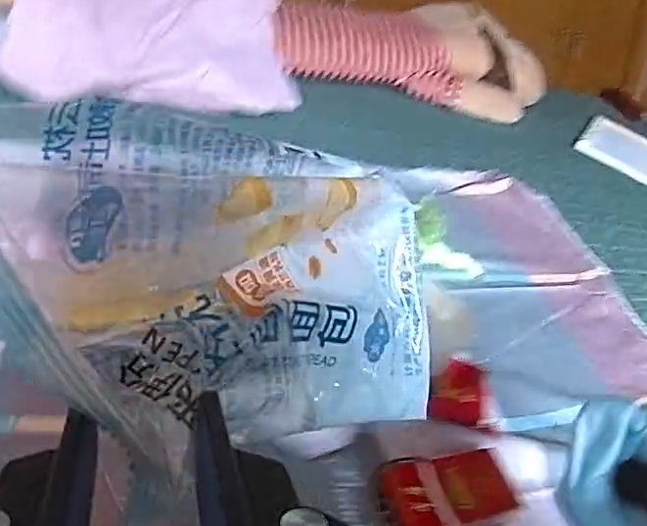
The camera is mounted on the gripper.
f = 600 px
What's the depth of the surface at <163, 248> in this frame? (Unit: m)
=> 0.153m
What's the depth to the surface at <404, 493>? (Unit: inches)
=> 14.7in
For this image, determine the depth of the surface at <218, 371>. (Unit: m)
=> 0.151m
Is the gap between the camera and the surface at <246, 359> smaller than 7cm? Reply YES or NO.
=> NO
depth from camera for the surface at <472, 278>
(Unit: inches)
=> 26.0in
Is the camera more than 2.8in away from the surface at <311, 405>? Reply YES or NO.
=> YES
